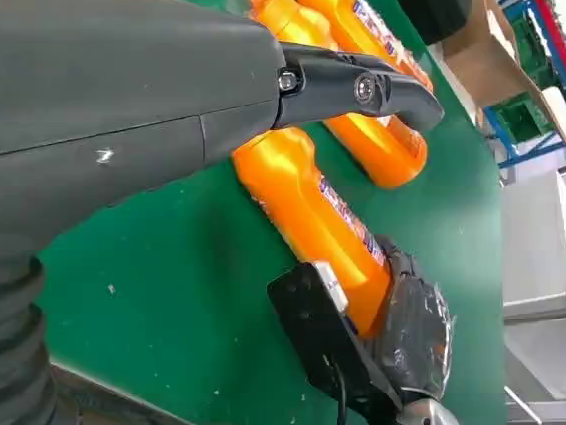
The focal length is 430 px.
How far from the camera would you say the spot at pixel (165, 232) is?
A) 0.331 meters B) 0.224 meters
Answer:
A) 0.331 meters
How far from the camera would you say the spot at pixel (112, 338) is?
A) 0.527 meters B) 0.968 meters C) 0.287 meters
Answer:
C) 0.287 meters
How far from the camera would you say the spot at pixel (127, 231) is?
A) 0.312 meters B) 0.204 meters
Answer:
A) 0.312 meters
